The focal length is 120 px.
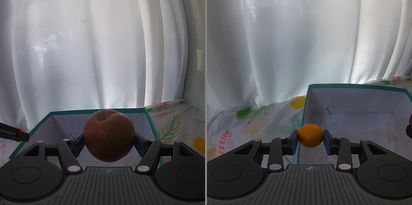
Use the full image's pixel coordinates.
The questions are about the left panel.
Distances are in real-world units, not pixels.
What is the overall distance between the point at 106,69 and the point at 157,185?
385mm

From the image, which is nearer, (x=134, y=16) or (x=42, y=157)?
(x=42, y=157)

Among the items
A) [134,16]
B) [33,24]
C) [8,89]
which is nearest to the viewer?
[33,24]

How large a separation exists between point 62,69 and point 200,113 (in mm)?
570

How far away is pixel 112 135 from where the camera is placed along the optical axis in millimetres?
101

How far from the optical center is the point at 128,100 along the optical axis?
462 millimetres

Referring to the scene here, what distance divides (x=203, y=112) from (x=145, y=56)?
1.148 ft

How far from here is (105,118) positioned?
0.12 m

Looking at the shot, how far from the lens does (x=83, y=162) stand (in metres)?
0.28

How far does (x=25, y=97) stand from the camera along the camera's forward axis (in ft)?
1.20

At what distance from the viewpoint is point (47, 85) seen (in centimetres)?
37.9

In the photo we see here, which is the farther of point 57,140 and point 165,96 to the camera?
point 165,96

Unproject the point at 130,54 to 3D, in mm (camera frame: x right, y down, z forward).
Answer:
(94, -168, 375)

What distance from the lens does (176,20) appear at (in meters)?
0.35

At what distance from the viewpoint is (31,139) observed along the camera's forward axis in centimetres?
24.4

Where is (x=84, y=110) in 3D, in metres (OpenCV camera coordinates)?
(-0.048, 0.021, 0.324)

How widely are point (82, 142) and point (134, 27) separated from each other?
0.39m
